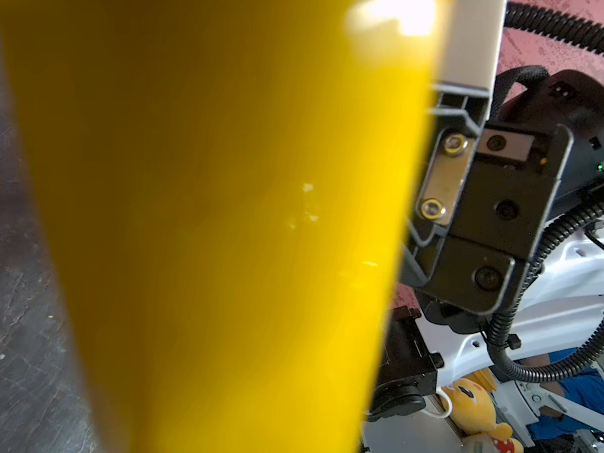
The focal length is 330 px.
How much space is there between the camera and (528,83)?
0.212 meters

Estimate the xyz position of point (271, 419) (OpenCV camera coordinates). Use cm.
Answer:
(-0.8, 4.4, 8.5)

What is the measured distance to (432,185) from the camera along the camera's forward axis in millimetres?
119

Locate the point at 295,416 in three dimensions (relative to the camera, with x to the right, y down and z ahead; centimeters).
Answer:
(-0.2, 4.4, 8.8)

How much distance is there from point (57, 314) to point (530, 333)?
396 mm

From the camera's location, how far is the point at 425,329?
38.4cm

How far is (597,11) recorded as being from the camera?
0.532 metres

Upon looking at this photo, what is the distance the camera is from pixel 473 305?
125 mm

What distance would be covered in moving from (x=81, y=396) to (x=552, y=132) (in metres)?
0.287

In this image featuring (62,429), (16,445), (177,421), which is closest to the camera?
(177,421)

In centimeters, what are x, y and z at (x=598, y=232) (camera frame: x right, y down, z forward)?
(21.4, 0.2, 29.6)

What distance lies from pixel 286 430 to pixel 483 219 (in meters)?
0.097

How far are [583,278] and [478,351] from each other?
0.126 m

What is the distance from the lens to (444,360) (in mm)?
373

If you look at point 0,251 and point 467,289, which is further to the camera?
point 0,251

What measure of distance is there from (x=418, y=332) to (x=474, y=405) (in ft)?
1.724

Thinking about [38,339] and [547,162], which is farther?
[38,339]

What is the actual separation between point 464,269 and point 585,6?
1.978ft

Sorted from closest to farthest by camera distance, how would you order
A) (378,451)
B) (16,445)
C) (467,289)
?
(467,289) < (16,445) < (378,451)

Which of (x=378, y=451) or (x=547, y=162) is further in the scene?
(x=378, y=451)

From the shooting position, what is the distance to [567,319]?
34.4 centimetres

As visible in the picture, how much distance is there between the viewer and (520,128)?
0.137 metres

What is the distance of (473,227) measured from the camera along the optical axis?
5.19 inches
